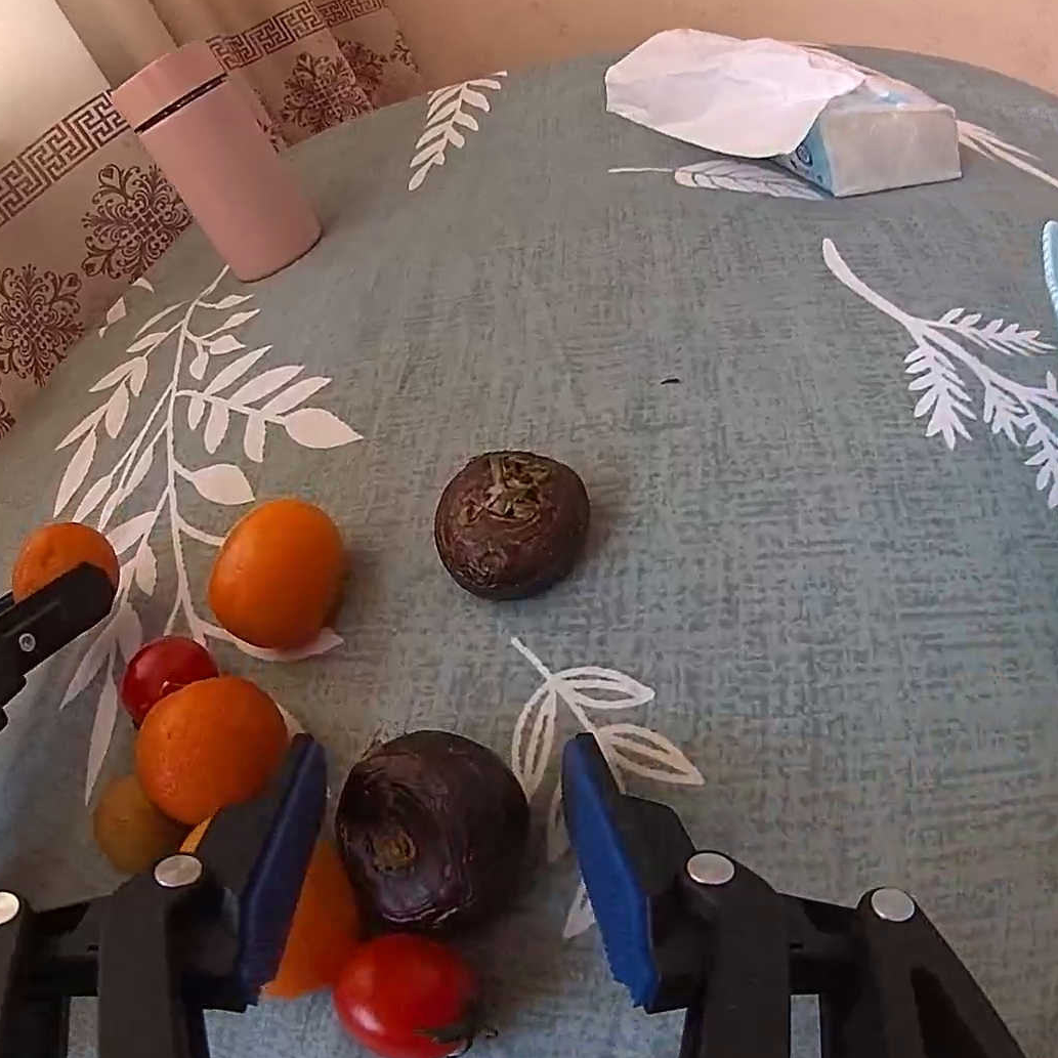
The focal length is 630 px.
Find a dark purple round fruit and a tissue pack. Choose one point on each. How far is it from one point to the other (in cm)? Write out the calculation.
Dark purple round fruit: at (510, 520), depth: about 14.4 cm
Tissue pack: at (863, 132), depth: about 16.3 cm
Offset in the image plane: about 23.9 cm
Depth offset = 16.3 - 14.4 = 1.9 cm
Straight-line distance = sqrt(offset in the image plane^2 + depth offset^2) = sqrt(23.9^2 + 1.9^2) = 24.0 cm
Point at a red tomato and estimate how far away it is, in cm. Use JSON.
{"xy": [403, 997], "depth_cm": 9.4}
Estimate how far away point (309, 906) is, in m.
0.108
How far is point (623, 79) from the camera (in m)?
0.217
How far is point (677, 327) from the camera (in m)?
0.186
